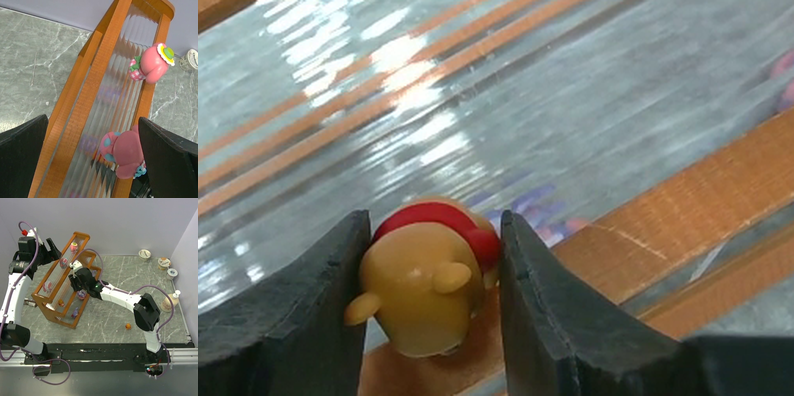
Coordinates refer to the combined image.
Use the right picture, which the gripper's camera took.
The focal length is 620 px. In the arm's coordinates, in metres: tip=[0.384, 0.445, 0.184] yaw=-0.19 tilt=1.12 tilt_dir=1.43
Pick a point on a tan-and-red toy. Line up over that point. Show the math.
Tan-and-red toy: pixel (416, 310)
Where the gripper would land: (433, 227)
Gap right in the picture ≈ 0.000 m
Gap up in the picture ≈ -0.019 m
Picture right, in the arm's axes = (cos(yaw), sin(yaw)) = (cos(-0.19), sin(-0.19)) = (0.982, -0.189)
Picture up, in the arm's axes = (-sin(yaw), cos(yaw)) = (0.189, 0.982)
Move = gap right · picture right + gap up · picture up = 0.000 · (0.982, -0.189) + (-0.019) · (0.189, 0.982) = (-0.004, -0.019) m
Goal = tip + move = (0.384, 0.445) + (-0.004, -0.019) = (0.380, 0.426) m
Distance to move = √((-0.004)² + (-0.019)²) = 0.019 m
Lined up to begin with (within 0.02 m)? 0.019 < 0.02, so yes
